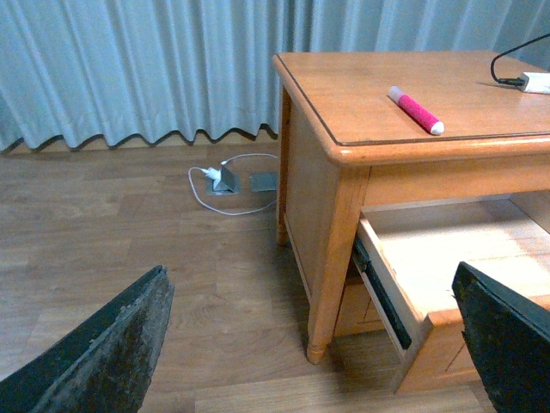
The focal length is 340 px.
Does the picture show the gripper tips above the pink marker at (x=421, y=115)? No.
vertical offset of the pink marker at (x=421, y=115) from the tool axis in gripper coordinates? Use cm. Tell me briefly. Shift 3.1cm down.
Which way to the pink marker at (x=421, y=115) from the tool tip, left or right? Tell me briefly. Pretty sure it's right.
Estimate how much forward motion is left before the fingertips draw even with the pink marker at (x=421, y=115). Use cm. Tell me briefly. I'd say 31.5cm.
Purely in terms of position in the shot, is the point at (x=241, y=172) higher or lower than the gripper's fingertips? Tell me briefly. In the shot, the point at (x=241, y=172) appears higher than the gripper's fingertips.
